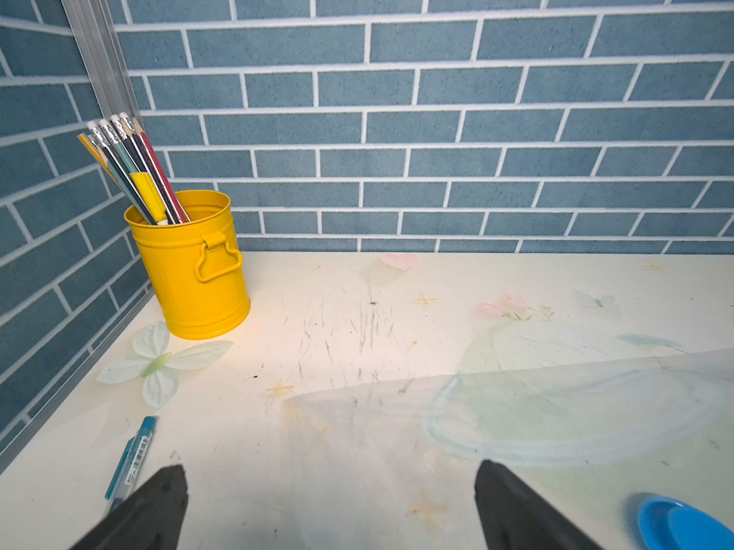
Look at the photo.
Prompt: What depth would a depth sensor at the camera report for pixel (661,92) in centimetres?
Response: Roughly 43.2 cm.

Prompt: quick q: pixel (626,462) under 60 cm from the cam?
Response: Yes

Prompt: How far away from the viewer does pixel (652,276) sit in centimetres?
Response: Somewhere near 46.9 cm.

Prompt: Say how far pixel (661,92) is from pixel (508,178). (Unit: centimetres)
Response: Around 18.6 cm.

Prompt: For this image, determine the depth of pixel (302,268). (Unit: centimetres)
Response: Depth: 44.2 cm.

